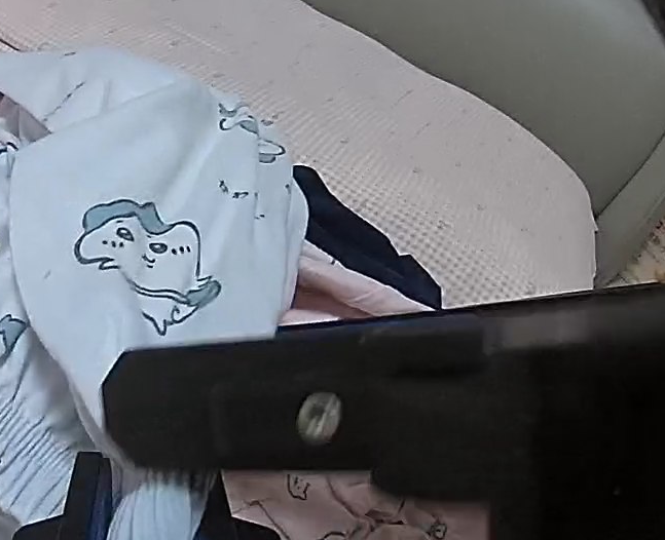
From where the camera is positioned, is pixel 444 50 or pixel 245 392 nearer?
pixel 245 392

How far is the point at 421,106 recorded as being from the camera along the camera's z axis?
629mm

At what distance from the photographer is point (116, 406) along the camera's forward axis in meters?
0.10

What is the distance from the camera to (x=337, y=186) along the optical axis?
0.45m

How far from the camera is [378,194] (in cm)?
45.5

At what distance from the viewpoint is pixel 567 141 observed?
743 millimetres

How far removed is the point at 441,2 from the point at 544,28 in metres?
0.13

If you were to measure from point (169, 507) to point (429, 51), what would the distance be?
73.6cm

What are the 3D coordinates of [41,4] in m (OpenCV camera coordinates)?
(-0.242, -0.243, 0.491)

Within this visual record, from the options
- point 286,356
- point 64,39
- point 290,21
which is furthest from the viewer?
point 290,21

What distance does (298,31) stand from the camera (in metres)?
0.67

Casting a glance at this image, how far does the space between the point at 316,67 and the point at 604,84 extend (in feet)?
1.21

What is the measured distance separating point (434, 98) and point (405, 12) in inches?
6.21

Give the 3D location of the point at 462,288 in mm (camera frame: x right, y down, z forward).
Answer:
(87, 12, 422)

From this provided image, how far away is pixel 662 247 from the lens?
2.710ft

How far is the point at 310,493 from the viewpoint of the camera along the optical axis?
210 mm

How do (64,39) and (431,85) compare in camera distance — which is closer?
(64,39)

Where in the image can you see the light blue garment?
[111, 261]
